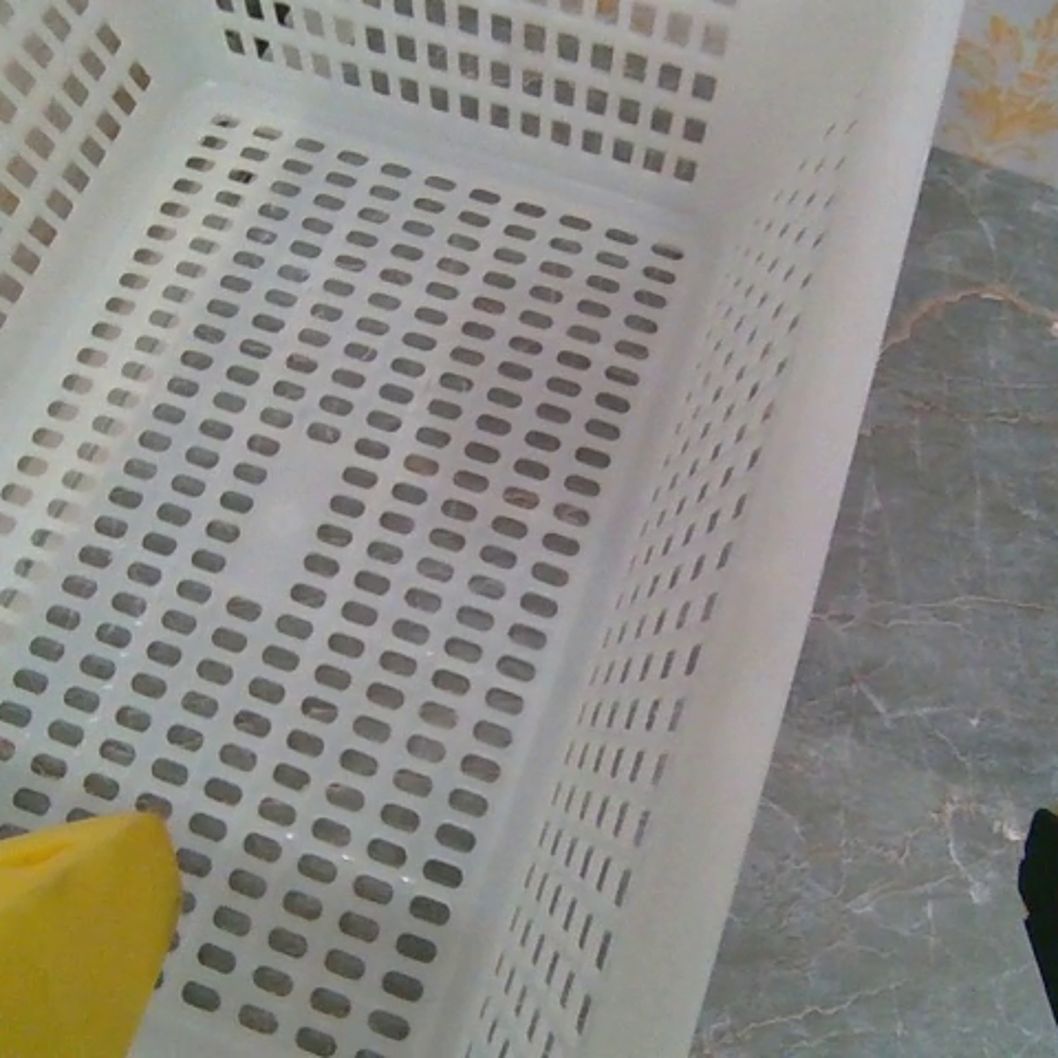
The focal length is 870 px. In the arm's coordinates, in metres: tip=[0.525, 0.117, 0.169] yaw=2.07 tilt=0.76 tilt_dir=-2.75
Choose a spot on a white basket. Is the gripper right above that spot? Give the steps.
White basket: pixel (814, 441)
Going straight down, the gripper lands at: (556, 827)
Offset right in the picture ≈ 0.044 m
Offset up in the picture ≈ 0.066 m
Picture right, in the arm's axes = (cos(yaw), sin(yaw)) = (cos(2.07), sin(2.07)) = (-0.479, 0.878)
Picture up, in the arm's axes = (-sin(yaw), cos(yaw)) = (-0.878, -0.479)
Move = offset right × picture right + offset up × picture up = 0.044 × (-0.479, 0.878) + 0.066 × (-0.878, -0.479) = (-0.079, 0.007) m
Target = tip + move = (0.525, 0.117) + (-0.079, 0.007) = (0.446, 0.124) m
Length of the move = √((-0.079)² + 0.007²) = 0.079 m
Lined up (within 0.02 m)? 0.079 ≥ 0.02, so no
